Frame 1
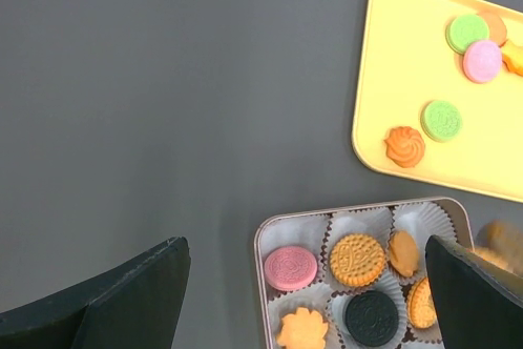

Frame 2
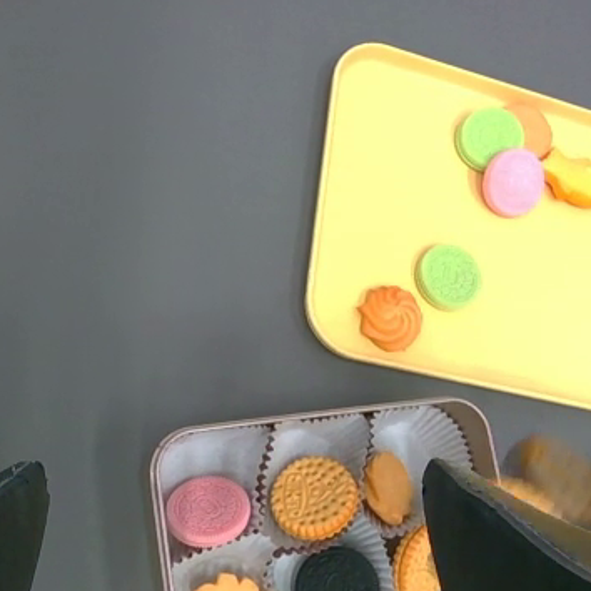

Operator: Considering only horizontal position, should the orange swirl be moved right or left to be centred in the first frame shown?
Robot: left
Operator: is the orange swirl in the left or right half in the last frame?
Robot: right
